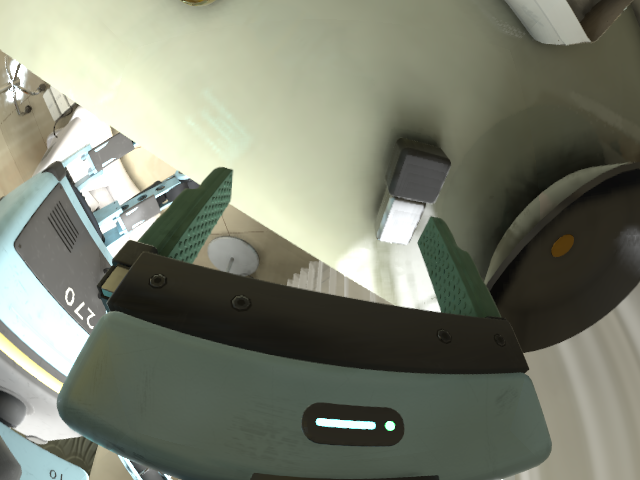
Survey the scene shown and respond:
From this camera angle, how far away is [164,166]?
1298mm

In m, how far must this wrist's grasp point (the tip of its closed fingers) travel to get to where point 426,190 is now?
0.13

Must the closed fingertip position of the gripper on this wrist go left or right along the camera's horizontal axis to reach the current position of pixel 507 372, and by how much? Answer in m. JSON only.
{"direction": "right", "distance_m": 0.044}

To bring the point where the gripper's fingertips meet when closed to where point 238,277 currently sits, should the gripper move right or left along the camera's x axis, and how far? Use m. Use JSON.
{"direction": "left", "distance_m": 0.026}

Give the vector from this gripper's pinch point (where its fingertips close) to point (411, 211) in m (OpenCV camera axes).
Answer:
(0.084, -0.010, 0.114)

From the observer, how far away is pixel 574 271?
32.3 cm

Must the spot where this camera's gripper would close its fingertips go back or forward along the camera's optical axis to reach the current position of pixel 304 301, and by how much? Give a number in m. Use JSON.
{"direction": "back", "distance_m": 0.087}

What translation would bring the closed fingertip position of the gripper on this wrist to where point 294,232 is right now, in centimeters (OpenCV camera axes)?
(-3.7, 0.9, 18.1)

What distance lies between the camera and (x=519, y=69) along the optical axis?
7.18 inches

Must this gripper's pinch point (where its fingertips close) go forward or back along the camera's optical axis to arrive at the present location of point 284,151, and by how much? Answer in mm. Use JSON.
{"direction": "forward", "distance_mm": 114}

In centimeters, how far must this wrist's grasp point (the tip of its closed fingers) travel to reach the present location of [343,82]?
13.6

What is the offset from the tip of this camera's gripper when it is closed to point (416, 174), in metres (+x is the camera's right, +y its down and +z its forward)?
(0.079, -0.040, 0.082)

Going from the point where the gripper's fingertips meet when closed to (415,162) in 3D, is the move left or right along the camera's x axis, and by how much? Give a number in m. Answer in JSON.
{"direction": "right", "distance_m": 0.076}

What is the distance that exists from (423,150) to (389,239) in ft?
0.34

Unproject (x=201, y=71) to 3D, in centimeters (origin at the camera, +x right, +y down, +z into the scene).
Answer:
(-11.0, -15.6, 21.2)

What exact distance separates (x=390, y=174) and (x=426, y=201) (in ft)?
0.14

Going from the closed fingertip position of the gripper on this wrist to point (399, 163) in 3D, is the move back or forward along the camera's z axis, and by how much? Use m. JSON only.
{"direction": "forward", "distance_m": 0.079}

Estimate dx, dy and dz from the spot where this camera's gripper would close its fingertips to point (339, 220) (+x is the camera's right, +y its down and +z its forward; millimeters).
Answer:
(16, -4, 165)

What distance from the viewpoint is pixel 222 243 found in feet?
5.22

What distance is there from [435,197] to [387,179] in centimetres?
4.9
